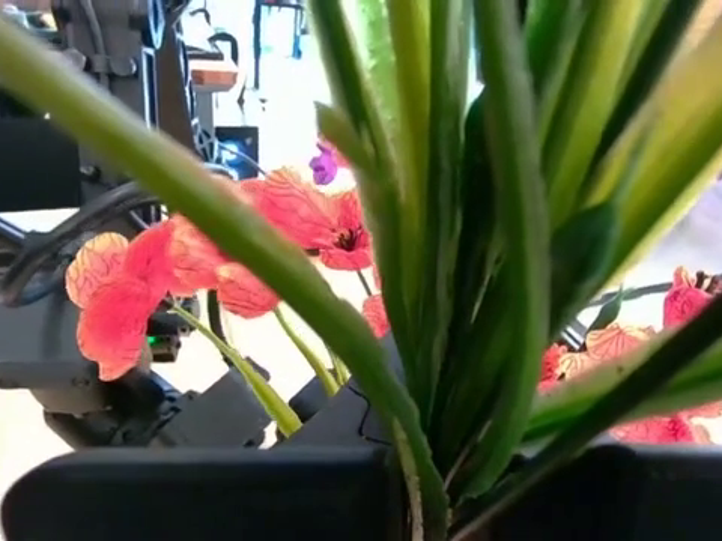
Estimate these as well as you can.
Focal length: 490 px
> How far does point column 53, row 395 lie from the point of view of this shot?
The camera is 22.3 centimeters from point column 53, row 395.
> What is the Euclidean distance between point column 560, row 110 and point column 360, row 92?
That's roughly 2.7 centimeters.
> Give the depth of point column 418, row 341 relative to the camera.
I'd estimate 7.5 centimeters.
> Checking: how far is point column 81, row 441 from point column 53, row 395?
Close to 4.9 centimeters.
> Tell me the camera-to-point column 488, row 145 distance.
It's roughly 6.3 centimeters from the lens.
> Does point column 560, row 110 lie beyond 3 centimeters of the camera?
Yes
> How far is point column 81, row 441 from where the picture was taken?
About 25.9 centimeters.
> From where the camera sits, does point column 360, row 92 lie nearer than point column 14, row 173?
Yes
